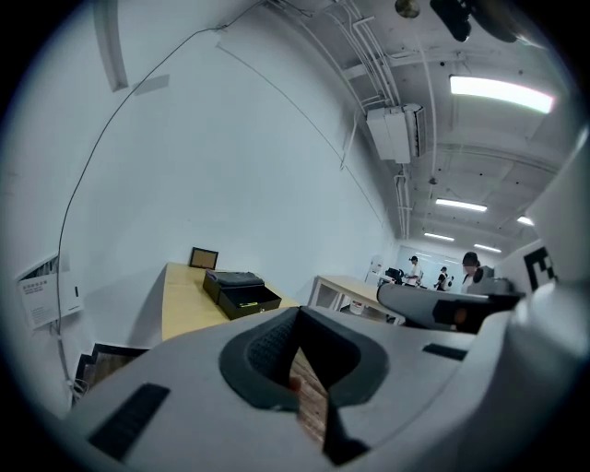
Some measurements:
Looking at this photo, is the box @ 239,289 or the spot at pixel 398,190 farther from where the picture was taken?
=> The spot at pixel 398,190.
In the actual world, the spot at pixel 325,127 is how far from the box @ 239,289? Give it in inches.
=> ~63.1 inches.
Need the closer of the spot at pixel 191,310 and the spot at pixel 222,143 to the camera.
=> The spot at pixel 191,310.
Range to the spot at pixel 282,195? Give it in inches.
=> ~40.3 inches.
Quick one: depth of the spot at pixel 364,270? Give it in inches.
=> ~111.1 inches.
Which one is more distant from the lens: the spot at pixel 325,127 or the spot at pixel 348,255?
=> The spot at pixel 348,255.
